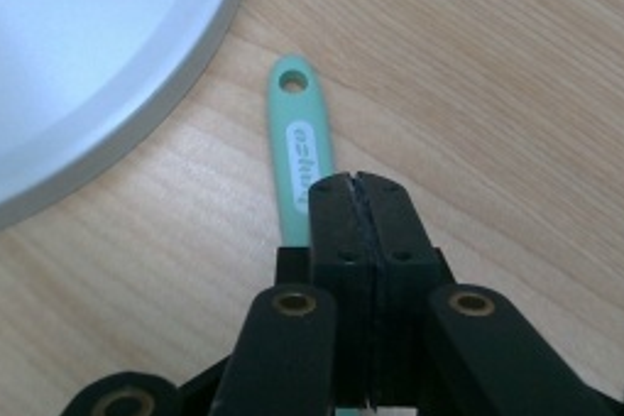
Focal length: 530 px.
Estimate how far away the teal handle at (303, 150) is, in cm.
13.0
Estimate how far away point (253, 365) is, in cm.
6.0
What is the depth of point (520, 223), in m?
0.134
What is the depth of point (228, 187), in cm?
13.5
